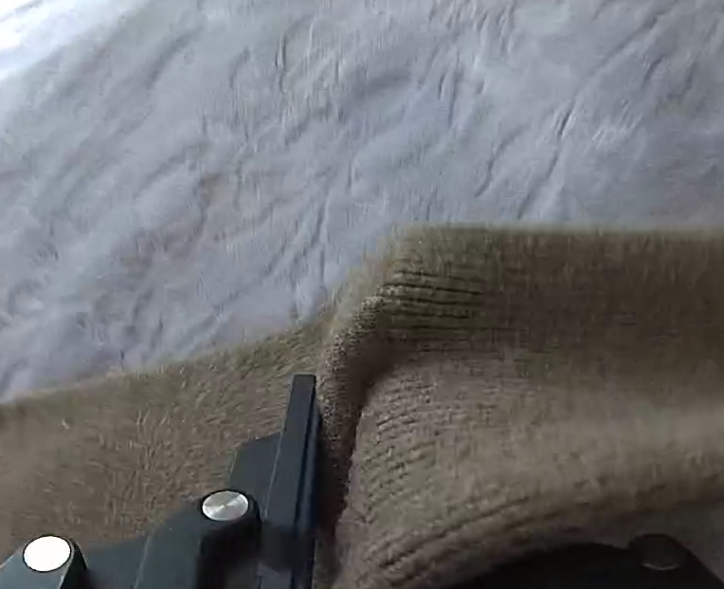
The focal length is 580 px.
estimated depth of pixel <592, 137>	15.6 centimetres
pixel <278, 390> depth estimate	15.0 centimetres
depth reading for pixel <221, 544>	7.3 centimetres
Euclidean distance pixel <343, 105> to pixel <262, 174>	3.9 centimetres
viewer distance to pixel <502, 79>	18.1 centimetres
pixel <611, 46> camera distance	17.0 centimetres
pixel <262, 174> range from camera	19.3 centimetres
